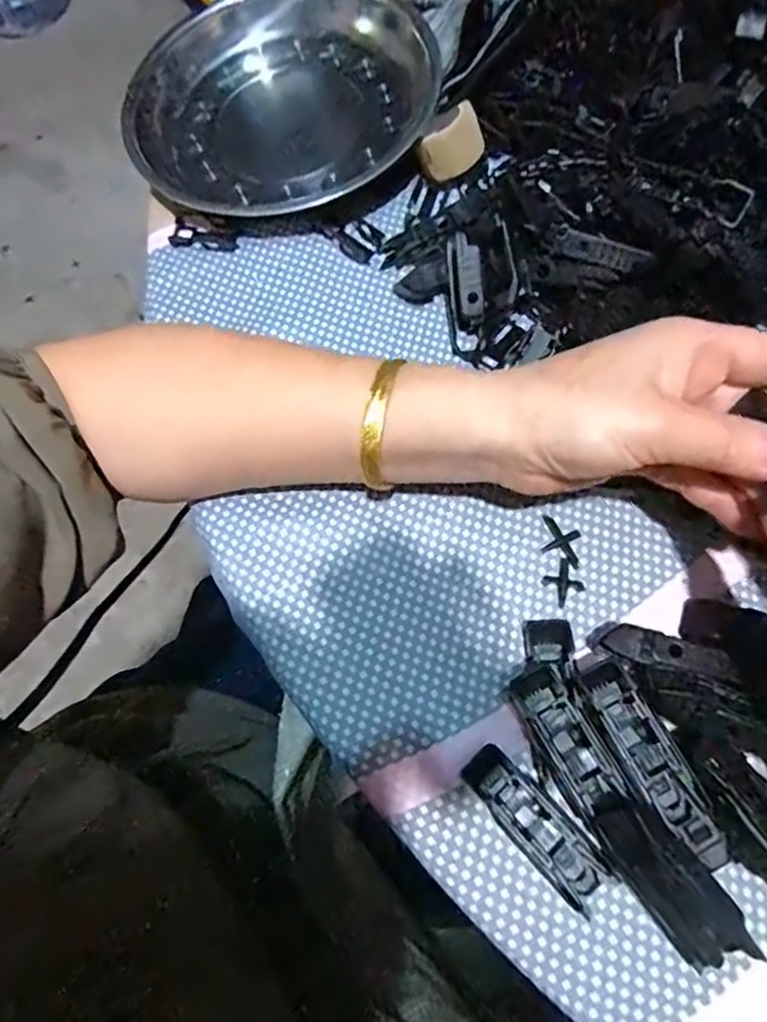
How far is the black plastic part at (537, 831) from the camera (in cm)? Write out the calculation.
Endpoints: (474, 756), (595, 889)
Real span ≈ 7.1 cm
Span in the image = √((595 − 474)² + (889 − 756)²) = 180 px
Focal length ≈ 630 px
Distance from the camera = focal length × real span ÷ span in the image = 630 × 7.1 ÷ 180 = 24.9 cm
